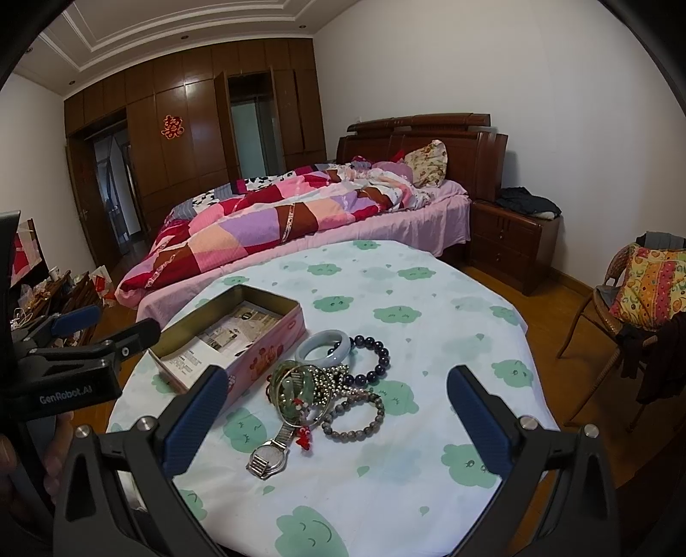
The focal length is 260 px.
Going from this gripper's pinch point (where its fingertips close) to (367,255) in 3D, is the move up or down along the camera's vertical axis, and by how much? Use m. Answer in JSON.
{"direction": "up", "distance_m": 0.117}

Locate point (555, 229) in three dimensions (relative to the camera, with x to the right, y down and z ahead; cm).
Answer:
(136.7, -39.1, 116.1)

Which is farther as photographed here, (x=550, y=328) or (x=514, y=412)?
(x=550, y=328)

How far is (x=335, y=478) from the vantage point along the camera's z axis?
0.612ft

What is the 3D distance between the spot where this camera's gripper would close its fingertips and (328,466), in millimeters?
143

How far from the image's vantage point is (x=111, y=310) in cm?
174.3

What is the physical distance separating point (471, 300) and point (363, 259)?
9.62 inches

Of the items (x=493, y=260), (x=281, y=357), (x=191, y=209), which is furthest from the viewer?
(x=191, y=209)

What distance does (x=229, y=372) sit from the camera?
268 mm

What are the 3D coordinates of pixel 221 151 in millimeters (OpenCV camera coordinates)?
(-1443, -1801, 2778)

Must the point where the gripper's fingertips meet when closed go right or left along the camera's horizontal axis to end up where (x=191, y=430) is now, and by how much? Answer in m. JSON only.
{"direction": "left", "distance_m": 0.051}

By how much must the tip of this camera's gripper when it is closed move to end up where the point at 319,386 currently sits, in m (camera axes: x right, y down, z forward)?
(-0.018, 0.066, 0.145)

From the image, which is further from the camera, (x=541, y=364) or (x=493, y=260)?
(x=493, y=260)

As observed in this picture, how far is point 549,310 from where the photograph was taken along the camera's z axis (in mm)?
1156

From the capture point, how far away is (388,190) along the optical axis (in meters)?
1.391

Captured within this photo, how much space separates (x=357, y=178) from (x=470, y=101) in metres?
1.113

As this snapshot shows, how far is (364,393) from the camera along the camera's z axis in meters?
0.272

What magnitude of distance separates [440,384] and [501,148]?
1730mm

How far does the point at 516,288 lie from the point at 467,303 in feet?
4.345

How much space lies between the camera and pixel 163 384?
291 millimetres

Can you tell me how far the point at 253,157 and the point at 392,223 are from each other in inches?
132.23

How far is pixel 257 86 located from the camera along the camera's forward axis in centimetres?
275.8

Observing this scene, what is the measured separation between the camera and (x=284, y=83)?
2622 millimetres

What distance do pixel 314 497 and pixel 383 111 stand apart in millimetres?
2915

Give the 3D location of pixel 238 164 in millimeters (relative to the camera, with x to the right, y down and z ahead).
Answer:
(-1174, -1556, 2760)

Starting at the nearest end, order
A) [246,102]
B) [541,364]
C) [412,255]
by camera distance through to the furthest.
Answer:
[412,255] < [541,364] < [246,102]

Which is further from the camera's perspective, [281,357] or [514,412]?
[281,357]
